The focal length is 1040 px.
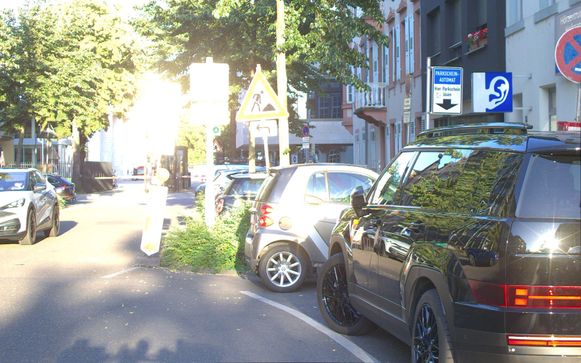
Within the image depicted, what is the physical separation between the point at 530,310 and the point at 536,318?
56mm

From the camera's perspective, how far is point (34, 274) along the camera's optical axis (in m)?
14.9

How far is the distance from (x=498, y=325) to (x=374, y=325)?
3.50m

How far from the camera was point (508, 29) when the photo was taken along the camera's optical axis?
897 inches

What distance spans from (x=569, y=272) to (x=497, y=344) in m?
0.55

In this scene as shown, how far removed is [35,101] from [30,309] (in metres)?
32.0

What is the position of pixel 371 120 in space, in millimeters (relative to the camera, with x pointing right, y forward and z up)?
(3722, 46714, 2581)

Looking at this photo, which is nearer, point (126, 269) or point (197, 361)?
point (197, 361)

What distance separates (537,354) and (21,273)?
1120cm

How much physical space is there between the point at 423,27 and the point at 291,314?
24.2 metres

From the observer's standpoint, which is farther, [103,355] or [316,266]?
[316,266]

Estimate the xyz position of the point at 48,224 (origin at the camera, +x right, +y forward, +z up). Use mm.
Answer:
(-4988, 21524, -951)

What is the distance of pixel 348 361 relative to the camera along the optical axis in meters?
8.03

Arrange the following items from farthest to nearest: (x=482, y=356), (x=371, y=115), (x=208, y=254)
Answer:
(x=371, y=115)
(x=208, y=254)
(x=482, y=356)

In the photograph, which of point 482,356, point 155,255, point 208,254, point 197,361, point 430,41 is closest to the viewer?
point 482,356

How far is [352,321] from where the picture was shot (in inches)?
359

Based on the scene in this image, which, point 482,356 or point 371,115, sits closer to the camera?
point 482,356

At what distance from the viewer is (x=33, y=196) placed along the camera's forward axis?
20.8m

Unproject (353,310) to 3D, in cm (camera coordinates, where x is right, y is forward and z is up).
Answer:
(55, 886, -113)

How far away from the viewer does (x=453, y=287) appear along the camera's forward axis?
231 inches

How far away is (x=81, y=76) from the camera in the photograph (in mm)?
42341

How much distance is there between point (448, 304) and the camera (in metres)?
6.27

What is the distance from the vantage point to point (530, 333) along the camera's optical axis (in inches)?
208
